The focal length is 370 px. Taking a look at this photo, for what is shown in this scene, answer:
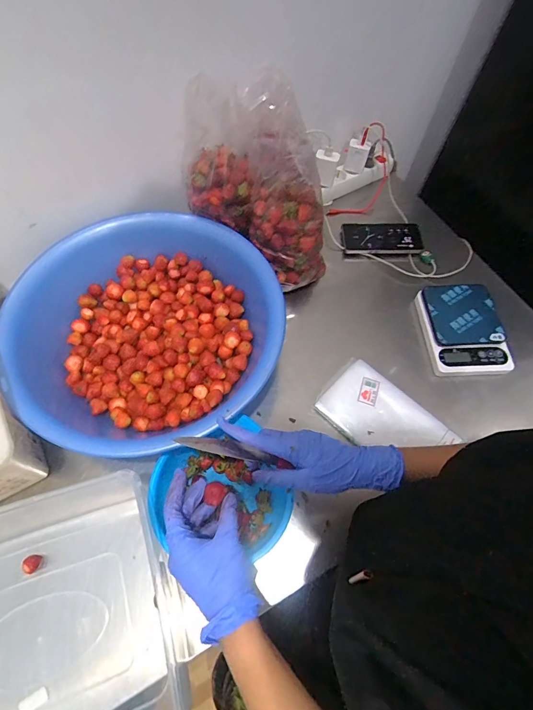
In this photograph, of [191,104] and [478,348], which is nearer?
[191,104]

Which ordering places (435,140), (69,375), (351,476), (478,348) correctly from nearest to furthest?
(351,476) < (69,375) < (478,348) < (435,140)

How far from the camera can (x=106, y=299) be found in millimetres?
657

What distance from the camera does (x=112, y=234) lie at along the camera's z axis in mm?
633

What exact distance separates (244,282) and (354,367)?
0.239m

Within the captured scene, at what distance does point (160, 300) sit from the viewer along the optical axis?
2.140 ft

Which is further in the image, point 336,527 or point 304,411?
point 304,411

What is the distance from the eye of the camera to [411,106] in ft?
2.245

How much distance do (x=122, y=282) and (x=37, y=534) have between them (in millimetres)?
405

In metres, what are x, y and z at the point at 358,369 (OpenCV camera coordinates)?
(0.157, 0.025, 0.630)

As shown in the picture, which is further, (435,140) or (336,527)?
(435,140)

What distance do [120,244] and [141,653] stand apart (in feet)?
1.986

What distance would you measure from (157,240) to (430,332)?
1.694 feet

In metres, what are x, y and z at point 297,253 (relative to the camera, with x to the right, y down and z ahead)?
(0.054, -0.175, 0.633)

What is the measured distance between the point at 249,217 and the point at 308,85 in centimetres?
28.8

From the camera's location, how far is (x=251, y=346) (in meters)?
0.601

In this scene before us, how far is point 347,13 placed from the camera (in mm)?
440

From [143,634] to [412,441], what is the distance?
17.91 inches

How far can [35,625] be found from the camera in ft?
1.527

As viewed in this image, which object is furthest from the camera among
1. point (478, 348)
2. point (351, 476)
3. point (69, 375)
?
point (478, 348)

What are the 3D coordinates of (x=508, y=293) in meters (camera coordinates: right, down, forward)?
(0.498, -0.126, 0.756)

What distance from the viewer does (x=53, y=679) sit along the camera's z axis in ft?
1.456

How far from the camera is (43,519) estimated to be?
522 millimetres
